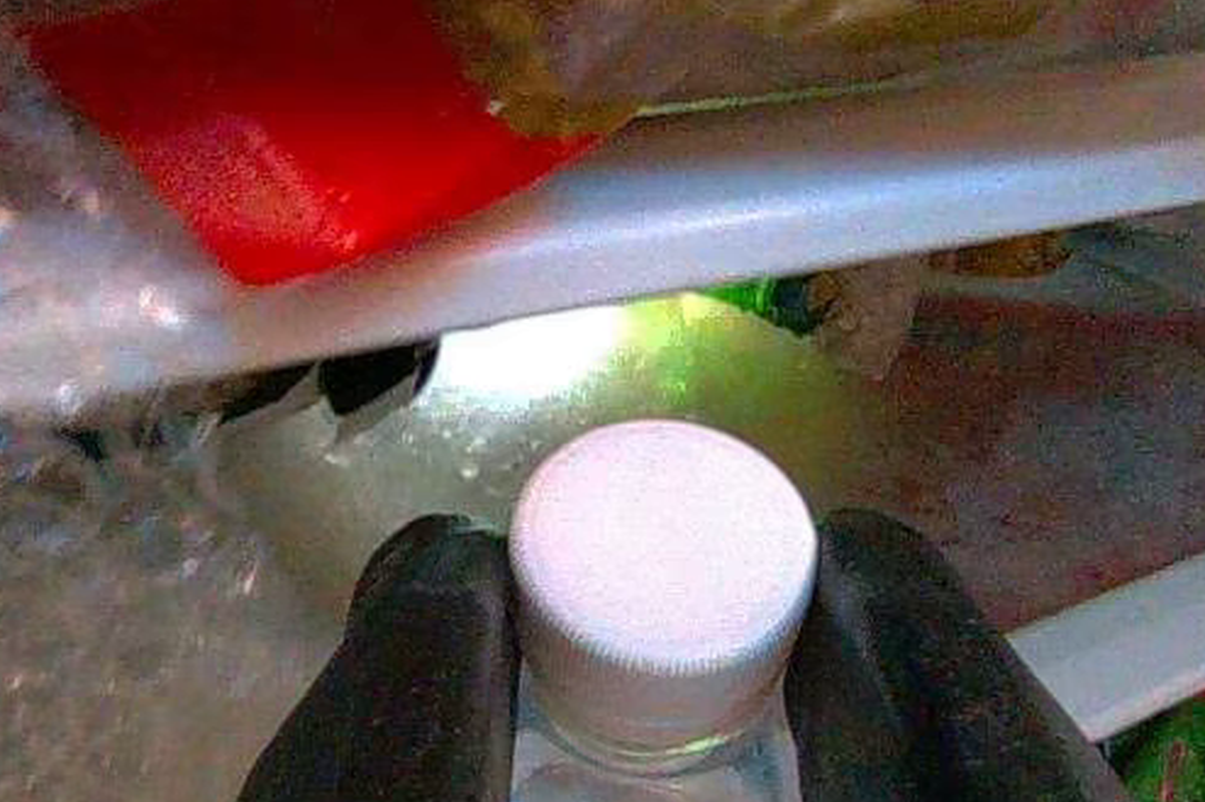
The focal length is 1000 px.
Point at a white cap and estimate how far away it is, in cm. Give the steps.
Location: (662, 544)
Endpoints: (663, 422), (663, 749)
Size in the image = 749 − 422 = 327 px
True size ≈ 3.1 cm
Depth = focal length × true size / size in the image = 1000 × 3.1 / 327 = 9.5 cm
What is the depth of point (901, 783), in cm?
6.5
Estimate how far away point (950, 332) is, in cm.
44.8
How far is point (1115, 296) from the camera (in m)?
0.479
